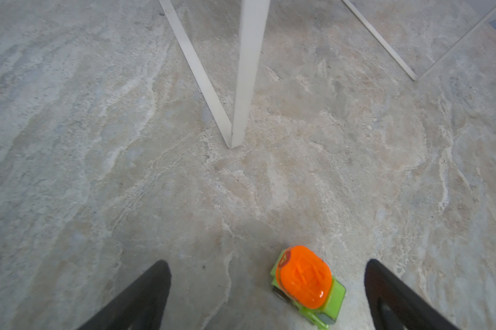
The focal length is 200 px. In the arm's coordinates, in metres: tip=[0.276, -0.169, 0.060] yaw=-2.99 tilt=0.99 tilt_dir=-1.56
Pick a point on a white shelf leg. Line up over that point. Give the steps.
White shelf leg: at (249, 58)
Going straight down, the gripper lands at: (250, 272)
Gap right in the picture ≈ -0.016 m
Gap up in the picture ≈ 0.084 m
Picture right, in the arm's axes = (cos(yaw), sin(yaw)) = (cos(-2.99), sin(-2.99)) = (-0.989, -0.151)
Picture up, in the arm's axes = (-sin(yaw), cos(yaw)) = (0.151, -0.989)
Move = gap right · picture right + gap up · picture up = -0.016 · (-0.989, -0.151) + 0.084 · (0.151, -0.989) = (0.029, -0.081) m
Target = tip + move = (0.276, -0.169) + (0.029, -0.081) = (0.305, -0.250) m
Length of the move = √(0.029² + (-0.081)²) = 0.086 m
Lined up already (within 0.02 m)? 0.086 ≥ 0.02, so no
